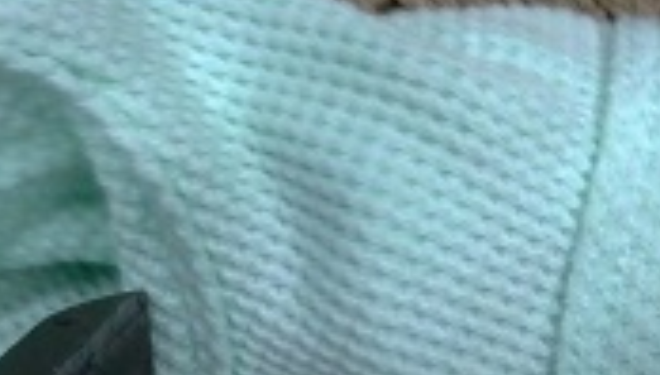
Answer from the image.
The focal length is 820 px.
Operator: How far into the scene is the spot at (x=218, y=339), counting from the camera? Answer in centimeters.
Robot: 8.8 centimeters
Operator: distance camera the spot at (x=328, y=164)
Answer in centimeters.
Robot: 9.8 centimeters
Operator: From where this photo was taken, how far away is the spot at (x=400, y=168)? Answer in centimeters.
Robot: 9.6 centimeters
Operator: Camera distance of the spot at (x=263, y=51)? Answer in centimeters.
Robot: 10.1 centimeters
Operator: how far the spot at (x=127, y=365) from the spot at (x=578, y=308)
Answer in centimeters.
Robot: 5.0 centimeters
